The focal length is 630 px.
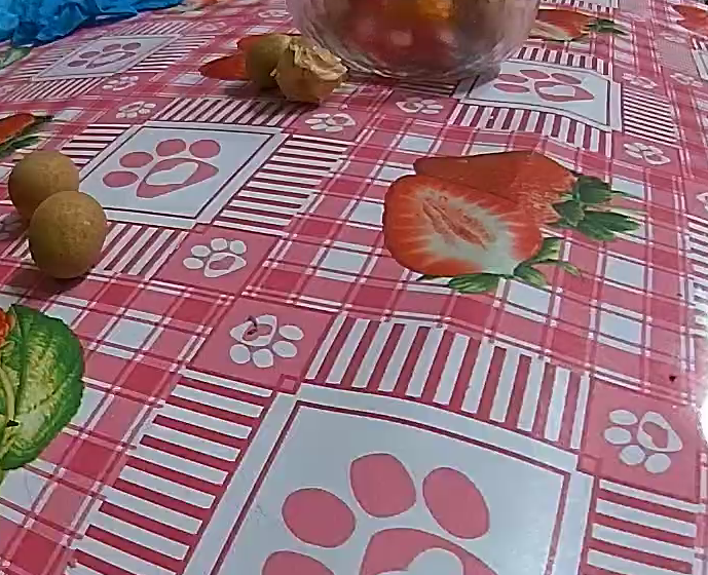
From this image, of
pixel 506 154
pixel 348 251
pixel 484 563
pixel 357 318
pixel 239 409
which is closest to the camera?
pixel 484 563

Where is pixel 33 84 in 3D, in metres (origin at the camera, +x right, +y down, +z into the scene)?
(-0.189, -0.133, 0.335)

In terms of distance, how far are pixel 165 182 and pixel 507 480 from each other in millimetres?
163

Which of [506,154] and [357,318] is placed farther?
[506,154]

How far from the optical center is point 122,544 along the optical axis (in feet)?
0.387

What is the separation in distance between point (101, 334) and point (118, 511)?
0.193 feet

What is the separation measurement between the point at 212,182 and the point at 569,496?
0.162 m

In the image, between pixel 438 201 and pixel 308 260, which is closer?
pixel 308 260

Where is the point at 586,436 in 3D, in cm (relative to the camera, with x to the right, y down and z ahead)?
(5.4, 3.3, 13.6)

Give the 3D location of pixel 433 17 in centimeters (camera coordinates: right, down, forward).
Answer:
(3.3, -12.0, 25.8)

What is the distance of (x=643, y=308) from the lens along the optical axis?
0.169 metres

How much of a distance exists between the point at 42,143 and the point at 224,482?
0.704 ft

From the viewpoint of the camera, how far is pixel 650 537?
115mm

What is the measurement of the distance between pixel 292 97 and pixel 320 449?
0.581 ft

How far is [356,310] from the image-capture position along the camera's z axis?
0.168 metres

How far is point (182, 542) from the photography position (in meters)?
0.118

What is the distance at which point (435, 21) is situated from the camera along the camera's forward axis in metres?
0.259

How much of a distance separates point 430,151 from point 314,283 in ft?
0.284

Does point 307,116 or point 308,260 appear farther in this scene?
point 307,116

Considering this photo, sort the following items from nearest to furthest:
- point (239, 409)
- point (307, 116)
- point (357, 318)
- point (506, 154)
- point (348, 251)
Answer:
1. point (239, 409)
2. point (357, 318)
3. point (348, 251)
4. point (506, 154)
5. point (307, 116)

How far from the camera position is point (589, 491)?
12.4 centimetres

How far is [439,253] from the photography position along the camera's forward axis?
7.34 inches

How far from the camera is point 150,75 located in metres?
0.316
